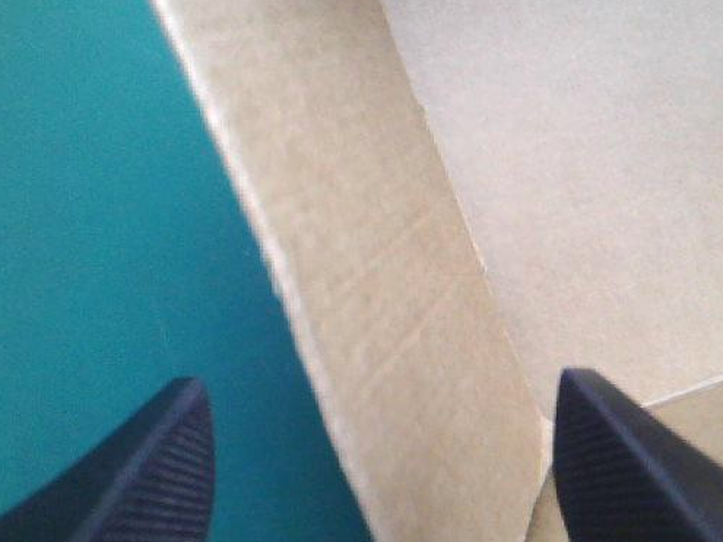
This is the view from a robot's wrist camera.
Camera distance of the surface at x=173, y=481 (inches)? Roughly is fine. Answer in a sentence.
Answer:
Along the camera's viewing axis, the surface at x=173, y=481 is 4 inches out.
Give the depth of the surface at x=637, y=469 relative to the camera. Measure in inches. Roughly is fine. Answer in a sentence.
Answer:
Seen from the camera, the surface at x=637, y=469 lies at a depth of 3 inches.
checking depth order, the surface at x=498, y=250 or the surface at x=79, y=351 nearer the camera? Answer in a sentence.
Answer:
Checking the surface at x=498, y=250 against the surface at x=79, y=351, the one with less depth is the surface at x=498, y=250.
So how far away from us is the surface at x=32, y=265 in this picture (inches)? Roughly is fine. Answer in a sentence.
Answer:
From the lens, the surface at x=32, y=265 is about 11 inches away.
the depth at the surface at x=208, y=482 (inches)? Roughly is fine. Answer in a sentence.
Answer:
Judging by eye, the surface at x=208, y=482 is 5 inches from the camera.
